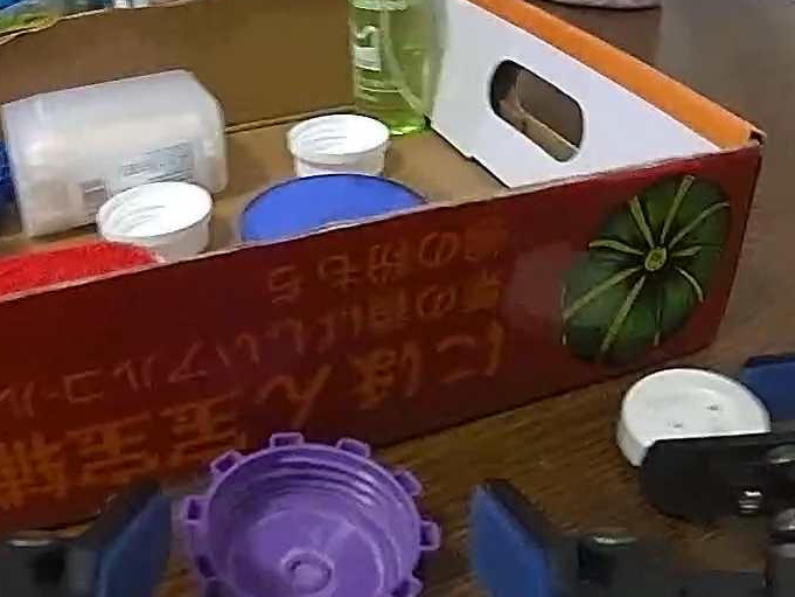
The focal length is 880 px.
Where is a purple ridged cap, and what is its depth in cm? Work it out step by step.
Position in the image: (306, 547)
Endpoints: (197, 591), (422, 508)
Size in the image = √((422 - 197)² + (591 - 508)²) = 240 px
Real size ≈ 4.9 cm
Distance = focal length × real size / size in the image = 880 × 4.9 / 240 = 18.0 cm
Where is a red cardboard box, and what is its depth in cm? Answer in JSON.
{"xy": [213, 404], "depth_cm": 19.2}
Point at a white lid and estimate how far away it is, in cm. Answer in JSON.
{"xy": [689, 416], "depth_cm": 20.7}
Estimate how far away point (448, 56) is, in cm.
37.1
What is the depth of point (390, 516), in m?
0.176
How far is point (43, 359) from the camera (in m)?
0.170
